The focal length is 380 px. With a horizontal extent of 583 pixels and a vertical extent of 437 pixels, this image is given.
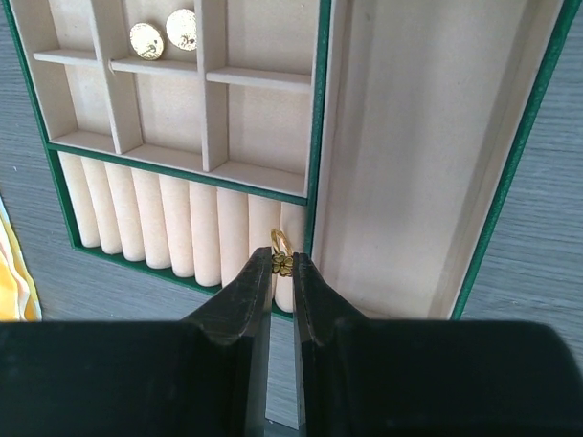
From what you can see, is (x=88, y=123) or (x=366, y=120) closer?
(x=366, y=120)

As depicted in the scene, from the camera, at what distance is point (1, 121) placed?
0.764 ft

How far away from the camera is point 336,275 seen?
186 millimetres

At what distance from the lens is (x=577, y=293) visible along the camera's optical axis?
15.0 centimetres

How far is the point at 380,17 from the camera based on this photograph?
128 millimetres

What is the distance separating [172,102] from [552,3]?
14.7 centimetres

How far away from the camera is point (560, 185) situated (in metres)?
0.14

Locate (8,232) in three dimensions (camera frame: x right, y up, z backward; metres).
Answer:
(-0.219, -0.011, -0.285)

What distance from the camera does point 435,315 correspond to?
17.6cm

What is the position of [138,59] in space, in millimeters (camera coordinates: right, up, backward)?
(-68, 70, -164)

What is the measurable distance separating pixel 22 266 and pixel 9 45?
0.18 metres

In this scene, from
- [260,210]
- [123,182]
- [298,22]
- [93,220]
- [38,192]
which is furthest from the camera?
[38,192]

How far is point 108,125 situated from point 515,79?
18.5 cm

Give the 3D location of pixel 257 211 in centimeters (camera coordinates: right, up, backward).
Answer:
(-1.5, 0.3, -16.7)

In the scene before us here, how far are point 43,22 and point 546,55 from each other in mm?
206

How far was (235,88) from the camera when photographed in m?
0.16

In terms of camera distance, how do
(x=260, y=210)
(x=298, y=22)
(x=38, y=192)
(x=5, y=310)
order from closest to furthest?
(x=298, y=22)
(x=260, y=210)
(x=38, y=192)
(x=5, y=310)

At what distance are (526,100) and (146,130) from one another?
0.16 meters

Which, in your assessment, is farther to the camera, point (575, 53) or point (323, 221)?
point (323, 221)

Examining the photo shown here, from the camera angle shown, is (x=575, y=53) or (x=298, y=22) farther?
(x=298, y=22)

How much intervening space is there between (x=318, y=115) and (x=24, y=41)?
0.471 feet

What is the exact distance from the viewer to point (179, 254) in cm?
19.8

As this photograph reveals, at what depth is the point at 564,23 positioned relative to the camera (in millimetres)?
98
